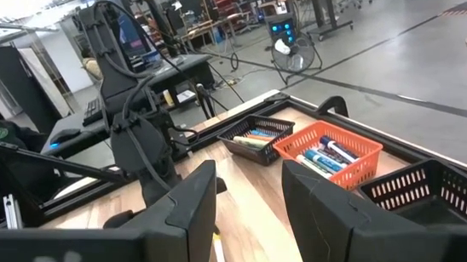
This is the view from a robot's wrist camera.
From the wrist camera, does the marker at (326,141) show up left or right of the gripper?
right
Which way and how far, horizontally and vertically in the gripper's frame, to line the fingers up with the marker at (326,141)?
right: 18.3 centimeters, down: 16.1 centimeters
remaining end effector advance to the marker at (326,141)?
37.2 centimeters
